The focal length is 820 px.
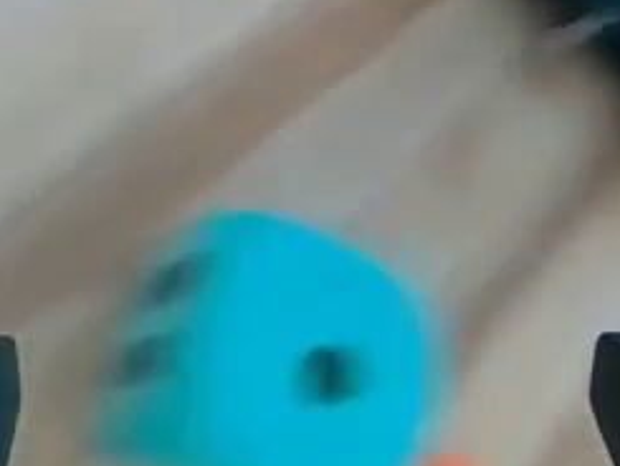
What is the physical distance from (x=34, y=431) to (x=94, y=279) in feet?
0.18

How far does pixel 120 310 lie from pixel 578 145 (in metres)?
0.26

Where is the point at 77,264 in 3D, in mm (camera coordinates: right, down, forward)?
(-81, 11, 279)

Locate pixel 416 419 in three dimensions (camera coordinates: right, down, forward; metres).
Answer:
(0.030, 0.054, 0.241)

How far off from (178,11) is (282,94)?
0.05 metres

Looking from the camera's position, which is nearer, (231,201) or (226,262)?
(226,262)

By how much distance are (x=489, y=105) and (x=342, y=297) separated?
201 mm

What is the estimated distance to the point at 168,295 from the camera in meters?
0.25

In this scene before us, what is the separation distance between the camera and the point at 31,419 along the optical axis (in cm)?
26.1

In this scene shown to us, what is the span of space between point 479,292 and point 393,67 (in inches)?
4.28

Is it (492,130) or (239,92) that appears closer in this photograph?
(239,92)

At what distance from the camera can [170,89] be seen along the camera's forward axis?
1.028 ft

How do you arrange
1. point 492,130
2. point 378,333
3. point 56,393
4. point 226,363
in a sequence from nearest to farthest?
point 226,363 → point 378,333 → point 56,393 → point 492,130

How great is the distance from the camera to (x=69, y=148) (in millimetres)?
287

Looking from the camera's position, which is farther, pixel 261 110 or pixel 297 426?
pixel 261 110

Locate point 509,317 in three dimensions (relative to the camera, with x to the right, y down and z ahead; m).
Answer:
(0.090, 0.038, 0.381)

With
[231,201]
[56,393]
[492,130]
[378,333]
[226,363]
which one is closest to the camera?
[226,363]

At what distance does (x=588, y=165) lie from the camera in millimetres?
433

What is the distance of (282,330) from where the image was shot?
225 millimetres

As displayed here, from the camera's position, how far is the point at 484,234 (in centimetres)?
38.5

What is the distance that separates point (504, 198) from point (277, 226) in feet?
0.62

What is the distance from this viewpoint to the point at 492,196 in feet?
1.29

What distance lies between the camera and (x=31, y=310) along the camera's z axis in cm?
26.8
